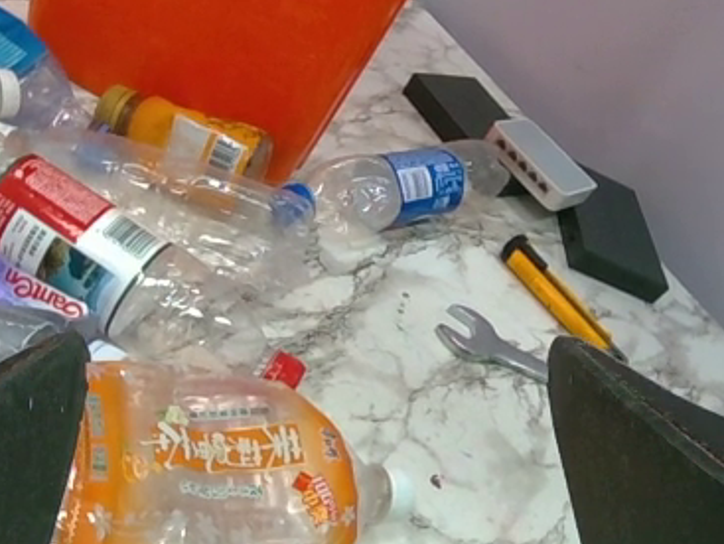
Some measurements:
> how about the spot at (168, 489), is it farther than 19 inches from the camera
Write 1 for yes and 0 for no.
0
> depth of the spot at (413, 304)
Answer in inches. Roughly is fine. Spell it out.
Twenty-three inches
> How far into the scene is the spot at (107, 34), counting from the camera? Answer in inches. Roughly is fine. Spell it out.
Twenty-one inches
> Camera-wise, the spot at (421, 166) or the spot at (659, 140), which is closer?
The spot at (421, 166)
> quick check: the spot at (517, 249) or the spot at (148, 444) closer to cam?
The spot at (148, 444)
